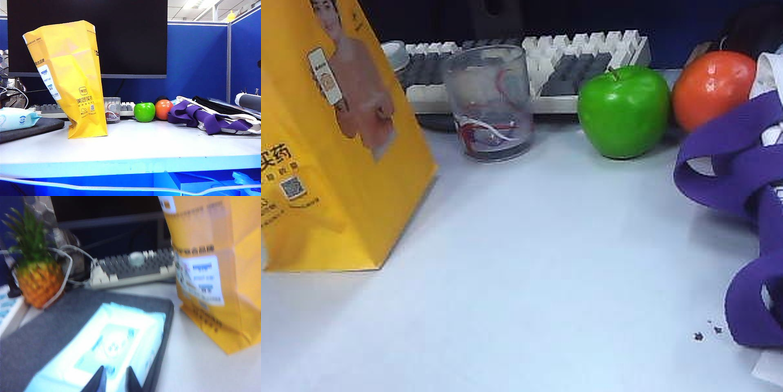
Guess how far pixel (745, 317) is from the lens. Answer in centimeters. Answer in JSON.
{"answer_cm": 28.6}
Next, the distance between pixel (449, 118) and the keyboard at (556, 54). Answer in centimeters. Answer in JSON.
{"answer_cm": 13.6}
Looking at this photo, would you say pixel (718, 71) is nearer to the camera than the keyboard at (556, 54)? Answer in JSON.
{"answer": true}
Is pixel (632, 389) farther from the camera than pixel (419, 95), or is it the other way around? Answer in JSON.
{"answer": "pixel (419, 95)"}
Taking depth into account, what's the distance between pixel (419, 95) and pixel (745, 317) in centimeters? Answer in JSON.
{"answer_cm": 46.2}
